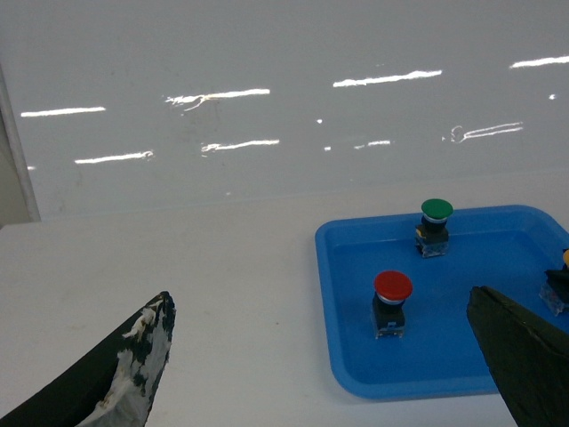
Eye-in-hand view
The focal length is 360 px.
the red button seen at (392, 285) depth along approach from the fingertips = 0.20m.
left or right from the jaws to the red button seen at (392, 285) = Right.
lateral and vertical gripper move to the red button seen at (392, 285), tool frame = Right 0.09m and down 0.17m.
